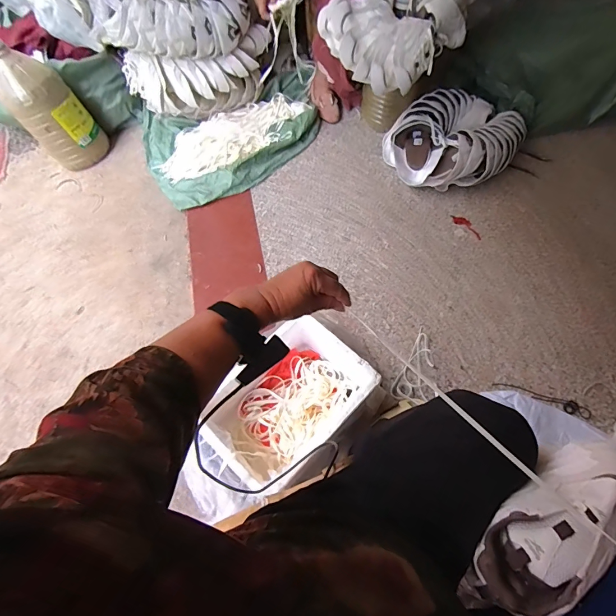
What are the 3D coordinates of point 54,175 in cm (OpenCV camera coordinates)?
(-93.7, -49.0, 151.0)

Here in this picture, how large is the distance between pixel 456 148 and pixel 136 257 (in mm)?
1084

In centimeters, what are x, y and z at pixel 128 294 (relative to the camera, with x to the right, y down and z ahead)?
(-52.8, -3.7, 117.7)

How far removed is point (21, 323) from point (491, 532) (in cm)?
136.9

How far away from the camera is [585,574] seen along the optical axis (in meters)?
0.368

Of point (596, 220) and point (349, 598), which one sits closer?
point (349, 598)

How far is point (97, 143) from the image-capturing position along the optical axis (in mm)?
1478

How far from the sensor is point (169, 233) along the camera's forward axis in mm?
1262

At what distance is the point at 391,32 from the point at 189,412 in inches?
45.41

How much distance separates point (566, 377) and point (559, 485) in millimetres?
604

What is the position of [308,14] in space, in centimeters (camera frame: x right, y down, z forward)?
(1.0, -109.2, 143.9)

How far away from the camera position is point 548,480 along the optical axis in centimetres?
44.7

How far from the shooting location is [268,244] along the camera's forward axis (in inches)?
46.97

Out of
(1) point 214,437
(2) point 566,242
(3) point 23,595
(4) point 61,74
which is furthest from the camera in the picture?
(4) point 61,74

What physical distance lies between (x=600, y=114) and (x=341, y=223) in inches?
42.41

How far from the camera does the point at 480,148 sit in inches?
45.42

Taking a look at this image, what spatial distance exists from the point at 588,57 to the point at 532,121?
27.4cm

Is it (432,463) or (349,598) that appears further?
(432,463)

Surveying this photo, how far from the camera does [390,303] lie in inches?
41.89

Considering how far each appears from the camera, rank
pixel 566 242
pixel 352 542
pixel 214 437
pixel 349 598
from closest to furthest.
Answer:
pixel 349 598 → pixel 352 542 → pixel 214 437 → pixel 566 242

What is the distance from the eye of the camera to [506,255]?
43.81 inches

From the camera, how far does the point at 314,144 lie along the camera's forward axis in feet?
4.609
